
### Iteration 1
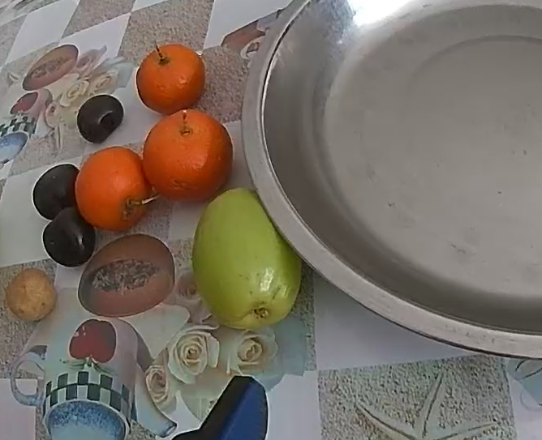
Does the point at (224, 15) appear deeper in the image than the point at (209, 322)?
yes

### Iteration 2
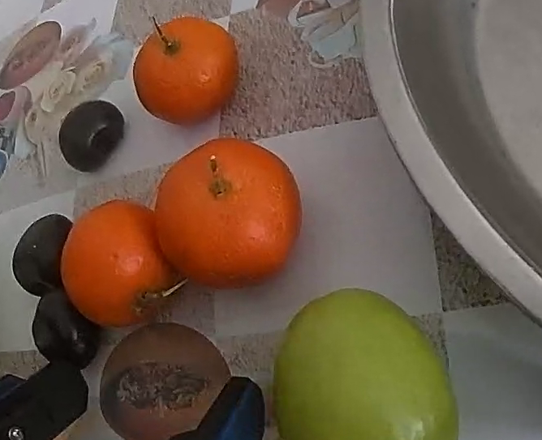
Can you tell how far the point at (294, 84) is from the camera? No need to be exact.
16 cm
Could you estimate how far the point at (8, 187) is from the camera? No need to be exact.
22 cm
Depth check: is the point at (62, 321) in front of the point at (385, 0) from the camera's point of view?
no
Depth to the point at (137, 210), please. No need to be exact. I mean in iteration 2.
14 cm

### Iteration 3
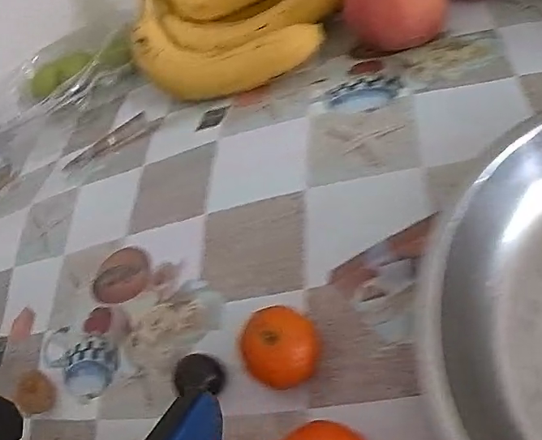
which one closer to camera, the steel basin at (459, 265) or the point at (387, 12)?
the steel basin at (459, 265)
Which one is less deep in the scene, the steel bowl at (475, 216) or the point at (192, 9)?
the steel bowl at (475, 216)
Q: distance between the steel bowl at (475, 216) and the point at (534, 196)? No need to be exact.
4 cm

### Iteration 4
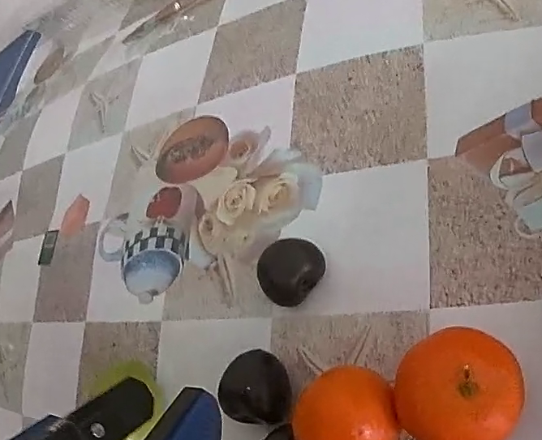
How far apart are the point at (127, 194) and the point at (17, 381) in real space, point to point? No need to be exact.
15 cm
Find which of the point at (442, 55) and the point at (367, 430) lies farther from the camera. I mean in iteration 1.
the point at (442, 55)
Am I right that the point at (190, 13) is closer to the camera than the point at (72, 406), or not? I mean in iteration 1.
no

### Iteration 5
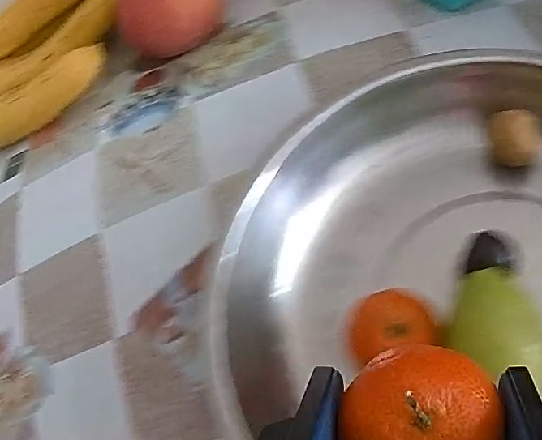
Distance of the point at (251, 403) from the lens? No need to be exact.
18 cm

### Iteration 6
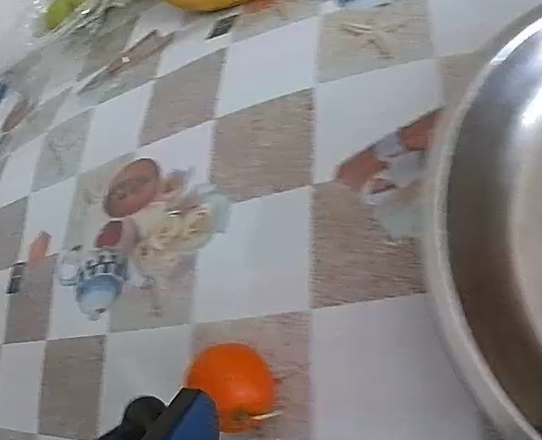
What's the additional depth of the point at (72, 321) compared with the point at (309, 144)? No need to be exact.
5 cm
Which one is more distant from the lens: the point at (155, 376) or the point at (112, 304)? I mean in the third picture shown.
the point at (112, 304)
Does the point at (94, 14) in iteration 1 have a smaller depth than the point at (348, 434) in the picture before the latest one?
no
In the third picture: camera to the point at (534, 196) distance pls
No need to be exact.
21 cm
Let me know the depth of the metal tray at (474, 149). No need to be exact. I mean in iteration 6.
18 cm
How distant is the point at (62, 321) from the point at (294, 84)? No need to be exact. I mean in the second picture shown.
11 cm
